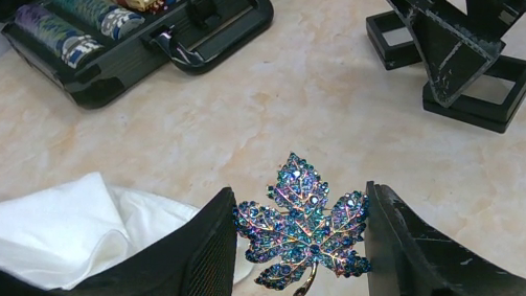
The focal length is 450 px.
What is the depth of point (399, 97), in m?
0.401
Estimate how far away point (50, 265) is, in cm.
30.0
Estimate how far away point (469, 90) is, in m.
0.388
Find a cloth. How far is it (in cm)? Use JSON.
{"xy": [58, 234], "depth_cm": 31.8}
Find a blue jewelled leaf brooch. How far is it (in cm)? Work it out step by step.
Pixel: (298, 234)
Opposite edges: (250, 242), (367, 198)
Size in the image = √((367 − 250)² + (242 − 198)²) = 125 px
True size ≈ 3.7 cm
Distance from the camera = focal length × true size / size in the image = 450 × 3.7 / 125 = 13.3 cm
